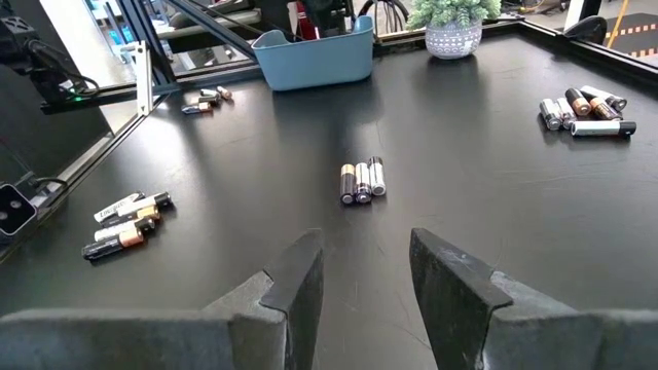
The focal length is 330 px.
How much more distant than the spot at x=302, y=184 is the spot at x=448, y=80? The spot at x=448, y=80 is farther from the camera than the spot at x=302, y=184 by 6.5 inches.
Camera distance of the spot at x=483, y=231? The camera is separated from the spot at x=483, y=231 by 10.0 inches.
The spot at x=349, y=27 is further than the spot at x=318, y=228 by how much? The difference in camera distance, the spot at x=349, y=27 minus the spot at x=318, y=228, is 13.2 inches.
